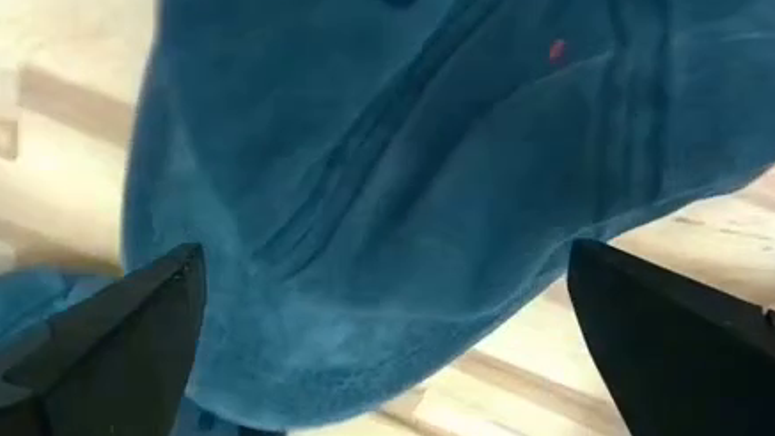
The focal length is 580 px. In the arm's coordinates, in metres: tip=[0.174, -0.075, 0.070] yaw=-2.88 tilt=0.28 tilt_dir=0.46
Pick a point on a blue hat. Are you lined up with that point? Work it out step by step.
Blue hat: at (499, 52)
Going straight down, the gripper lands at: (447, 155)
Offset right in the image ~ 0.012 m
Offset up in the image ~ 0.029 m
Image right, in the arm's axes = (cos(yaw), sin(yaw)) = (cos(-2.88), sin(-2.88)) = (-0.966, -0.259)
Image up, in the arm's axes = (-sin(yaw), cos(yaw)) = (0.259, -0.966)
Move = offset right * image right + offset up * image up = 0.012 * (-0.966, -0.259) + 0.029 * (0.259, -0.966) = (-0.004, -0.031) m
Goal = tip + move = (0.174, -0.075) + (-0.004, -0.031) = (0.170, -0.106) m
Length of the move = sqrt((-0.004)**2 + (-0.031)**2) = 0.031 m
Lined up (within 0.02 m)? 0.031 >= 0.02, so no
